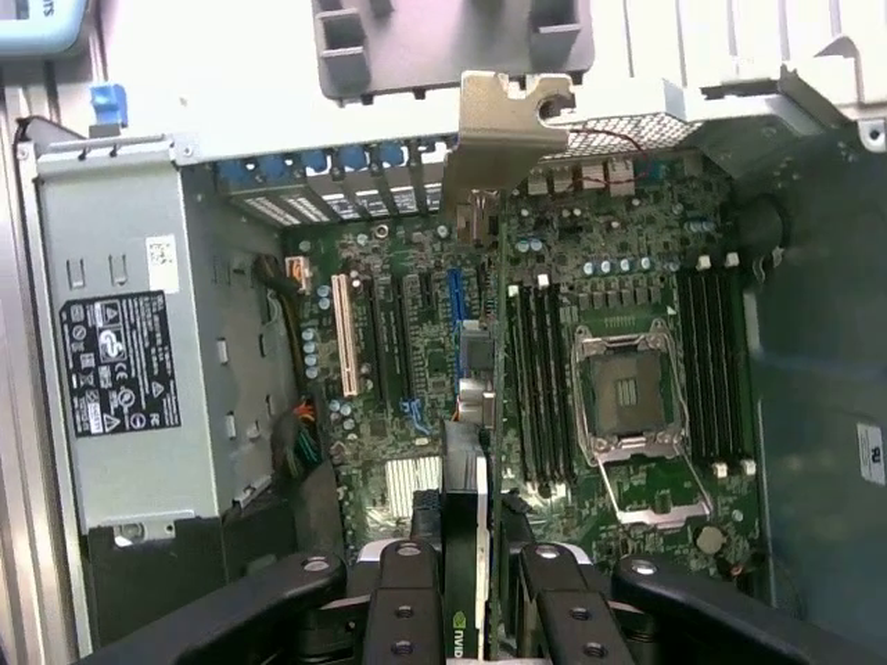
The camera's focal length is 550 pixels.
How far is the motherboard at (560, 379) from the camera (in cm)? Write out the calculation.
Physical size ≈ 30.6 cm
Endpoints: (325, 408), (744, 358)
Apparent size = sqrt((744 - 325)^2 + (408 - 358)^2) = 422 px
Depth = focal length * physical size / apparent size = 550 * 30.6 / 422 = 39.9 cm
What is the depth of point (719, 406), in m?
0.393
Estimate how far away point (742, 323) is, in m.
0.394
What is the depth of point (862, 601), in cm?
29.7
